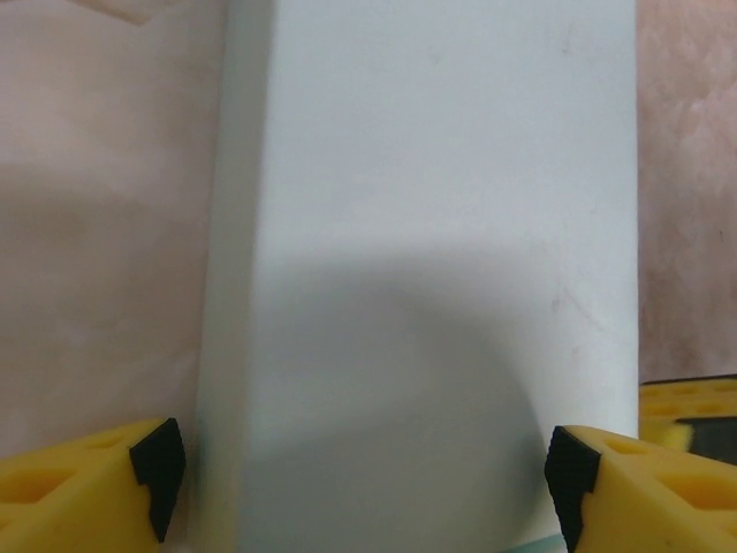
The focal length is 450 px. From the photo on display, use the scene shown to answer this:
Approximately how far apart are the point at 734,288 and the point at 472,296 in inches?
9.57

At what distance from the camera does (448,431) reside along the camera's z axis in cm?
8.6

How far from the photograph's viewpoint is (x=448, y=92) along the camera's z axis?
89 mm

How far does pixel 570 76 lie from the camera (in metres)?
0.11

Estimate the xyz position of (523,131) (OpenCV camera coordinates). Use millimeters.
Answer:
(35, -32, 98)

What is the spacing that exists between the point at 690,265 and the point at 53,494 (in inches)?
10.40

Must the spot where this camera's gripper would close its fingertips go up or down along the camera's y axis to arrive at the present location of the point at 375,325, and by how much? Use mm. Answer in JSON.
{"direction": "up", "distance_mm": 26}

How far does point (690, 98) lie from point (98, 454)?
0.29 metres

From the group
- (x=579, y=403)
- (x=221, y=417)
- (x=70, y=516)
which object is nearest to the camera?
(x=70, y=516)

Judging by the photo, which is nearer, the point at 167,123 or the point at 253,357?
the point at 253,357

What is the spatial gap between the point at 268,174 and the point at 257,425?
0.04 m

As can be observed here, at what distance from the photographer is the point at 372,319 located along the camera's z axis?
0.08 meters

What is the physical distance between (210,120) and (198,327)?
4.8cm

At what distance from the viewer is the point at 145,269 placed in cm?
9.5

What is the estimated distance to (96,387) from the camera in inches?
3.53

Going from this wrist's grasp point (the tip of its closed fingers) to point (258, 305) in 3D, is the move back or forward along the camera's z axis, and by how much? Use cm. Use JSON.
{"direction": "back", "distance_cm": 2.1}

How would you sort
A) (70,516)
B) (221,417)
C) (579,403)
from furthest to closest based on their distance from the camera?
1. (579,403)
2. (221,417)
3. (70,516)

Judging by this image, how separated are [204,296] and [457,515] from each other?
0.07 m

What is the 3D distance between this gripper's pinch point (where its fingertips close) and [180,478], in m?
0.04

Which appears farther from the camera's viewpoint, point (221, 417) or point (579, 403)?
point (579, 403)

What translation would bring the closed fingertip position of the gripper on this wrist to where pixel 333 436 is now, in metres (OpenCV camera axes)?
(-0.005, -0.008, -0.017)

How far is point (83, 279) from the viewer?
89mm

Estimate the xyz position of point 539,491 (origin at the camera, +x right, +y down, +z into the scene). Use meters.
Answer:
(0.038, 0.045, 0.097)

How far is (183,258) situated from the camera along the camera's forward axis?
0.327 feet

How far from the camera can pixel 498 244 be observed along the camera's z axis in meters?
0.09

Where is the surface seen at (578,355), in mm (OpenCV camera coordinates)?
(50, 17, 103)
